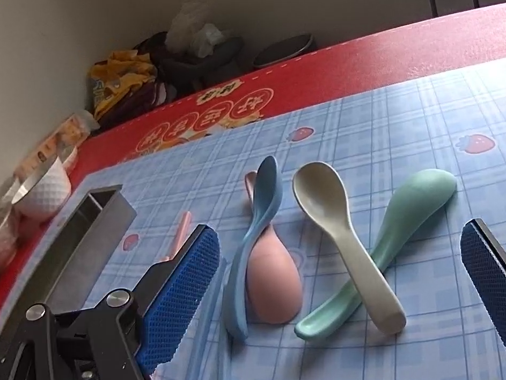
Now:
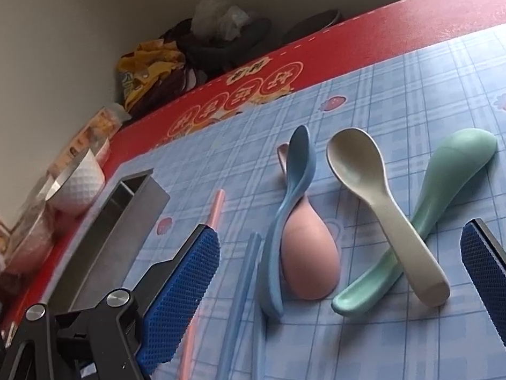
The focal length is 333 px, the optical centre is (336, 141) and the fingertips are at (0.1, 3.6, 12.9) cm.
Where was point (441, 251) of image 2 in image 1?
[399, 283]
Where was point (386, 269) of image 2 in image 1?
[346, 298]
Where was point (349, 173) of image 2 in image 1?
[314, 205]
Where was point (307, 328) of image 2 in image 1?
[270, 350]
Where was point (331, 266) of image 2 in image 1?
[294, 293]
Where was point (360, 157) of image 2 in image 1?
[325, 190]
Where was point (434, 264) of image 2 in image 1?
[392, 295]
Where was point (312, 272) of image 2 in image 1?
[275, 297]
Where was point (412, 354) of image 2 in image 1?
[370, 377]
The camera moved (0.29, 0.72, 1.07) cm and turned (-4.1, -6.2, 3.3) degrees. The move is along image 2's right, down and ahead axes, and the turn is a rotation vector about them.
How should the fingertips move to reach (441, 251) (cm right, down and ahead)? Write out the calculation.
Same point in image 1: (399, 283)
Lens distortion: too large to triangulate
Depth ≈ 16.3 cm
Right of the camera ≈ 5.6 cm
Down from the camera ≈ 5.8 cm
Offset = (right, down, depth) - fingertips = (5.6, 5.8, 16.3) - (0.1, 3.6, 12.9) = (5.5, 2.2, 3.4) cm
Would closing now pinch that exact spot? no
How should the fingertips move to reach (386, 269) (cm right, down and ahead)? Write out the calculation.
Same point in image 1: (346, 298)
Lens distortion: too large to triangulate
Depth ≈ 16.2 cm
Right of the camera ≈ 2.6 cm
Down from the camera ≈ 6.6 cm
Offset = (right, down, depth) - fingertips = (2.6, 6.6, 16.2) - (0.1, 3.6, 12.9) = (2.5, 3.0, 3.3) cm
Would closing now pinch that exact spot? no
